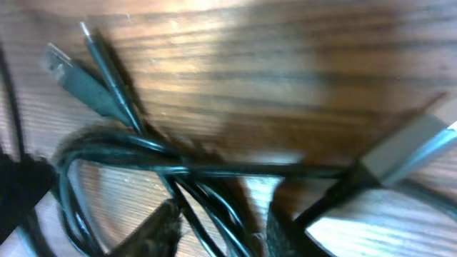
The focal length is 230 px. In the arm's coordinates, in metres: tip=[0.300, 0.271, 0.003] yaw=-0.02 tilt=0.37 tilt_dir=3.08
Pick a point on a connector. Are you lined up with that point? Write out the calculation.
Connector: at (75, 79)
Spot straight below the gripper: (232, 200)
Offset right in the image ≈ -0.075 m
Offset up in the image ≈ 0.049 m
Image right, in the arm's axes = (cos(yaw), sin(yaw)) = (cos(-0.02), sin(-0.02)) = (1.000, -0.020)
Image up, in the arm's axes = (-sin(yaw), cos(yaw)) = (0.020, 1.000)
Move = offset right · image right + offset up · image up = -0.075 · (1.000, -0.020) + 0.049 · (0.020, 1.000) = (-0.074, 0.051) m
Target = tip + move = (0.300, 0.271) + (-0.074, 0.051) = (0.226, 0.322) m
Distance to move = √((-0.074)² + 0.051²) = 0.090 m
Lined up (within 0.02 m)? 0.090 ≥ 0.02, so no
